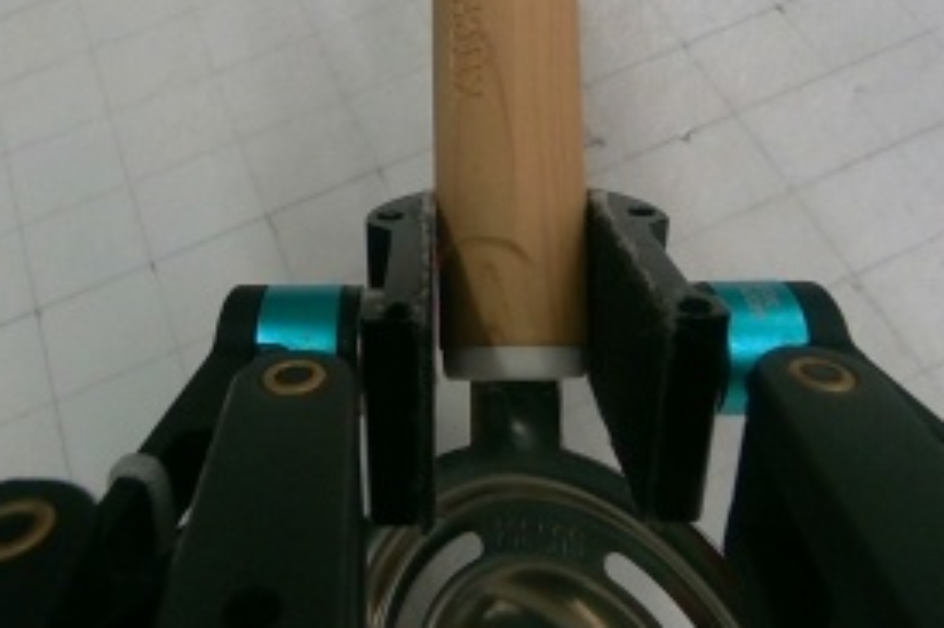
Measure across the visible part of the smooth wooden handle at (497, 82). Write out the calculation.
Actual size ≈ 1.7 cm
Edge pixels: (437, 84), (578, 80)
Size in pixels = √((578 - 437)² + (84 - 80)²) = 141 px
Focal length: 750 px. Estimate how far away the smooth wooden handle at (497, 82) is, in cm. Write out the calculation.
Distance = focal length · actual size / size in pixels = 750 · 1.7 / 141 = 9.0 cm
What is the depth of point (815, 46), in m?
0.157
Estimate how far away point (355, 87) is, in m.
0.161
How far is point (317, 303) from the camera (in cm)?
7.8
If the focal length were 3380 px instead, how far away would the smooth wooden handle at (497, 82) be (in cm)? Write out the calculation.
Distance = focal length · actual size / size in pixels = 3380 · 1.7 / 141 = 40.8 cm
